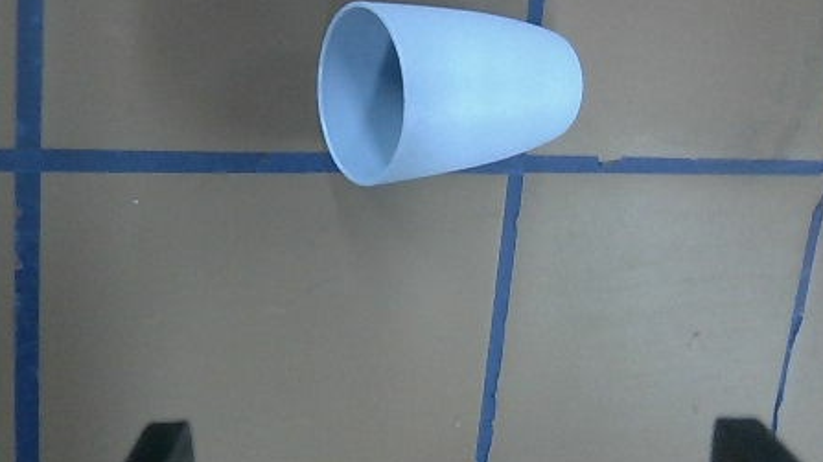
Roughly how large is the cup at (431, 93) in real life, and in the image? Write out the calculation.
Real size ≈ 12.0 cm
Edge pixels: (319, 93), (580, 93)
Size in the image = 580 - 319 = 261 px
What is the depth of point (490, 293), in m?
0.474
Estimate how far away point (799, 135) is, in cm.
55.1
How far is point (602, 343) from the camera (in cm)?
51.8
